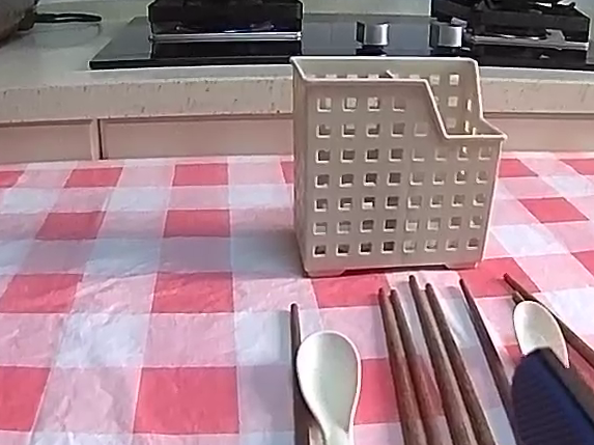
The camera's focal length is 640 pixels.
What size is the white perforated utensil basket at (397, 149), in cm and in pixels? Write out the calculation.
True span ≈ 16.2 cm
Opposite edges: (396, 59), (400, 267)
Apparent span = √((400 − 396)² + (267 − 59)²) = 208 px
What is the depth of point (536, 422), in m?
0.101
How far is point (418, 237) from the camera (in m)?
0.459
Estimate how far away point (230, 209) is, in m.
0.588
